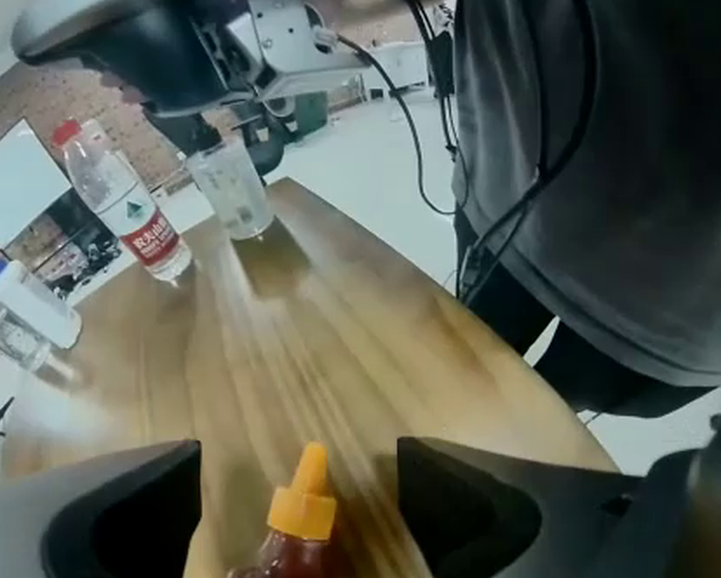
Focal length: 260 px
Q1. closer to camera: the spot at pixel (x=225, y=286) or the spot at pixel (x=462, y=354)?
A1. The spot at pixel (x=462, y=354).

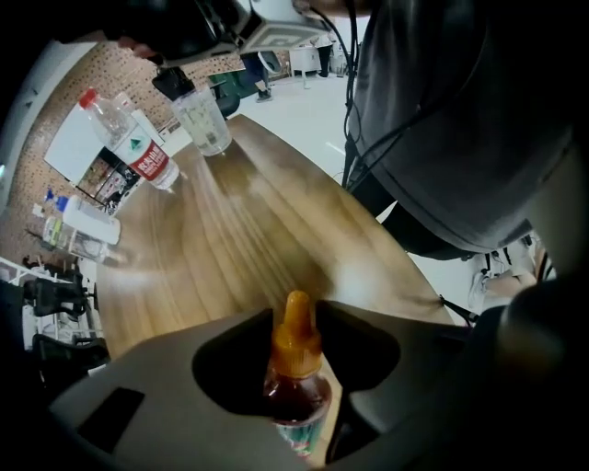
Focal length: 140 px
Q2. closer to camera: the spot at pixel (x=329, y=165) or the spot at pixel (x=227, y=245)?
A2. The spot at pixel (x=227, y=245).

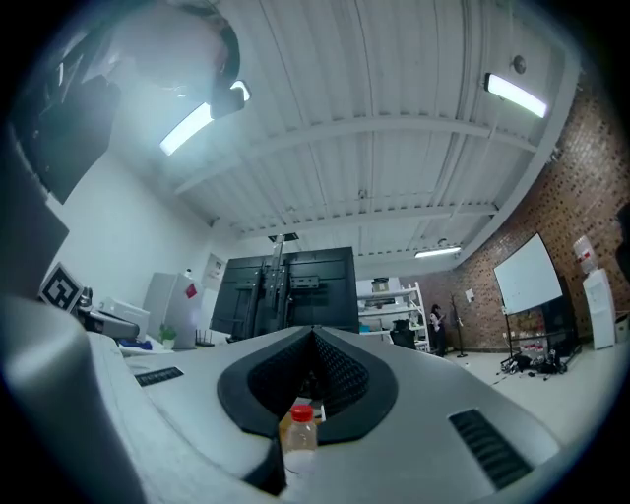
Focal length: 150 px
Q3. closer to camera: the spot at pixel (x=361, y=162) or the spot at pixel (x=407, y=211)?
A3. The spot at pixel (x=361, y=162).

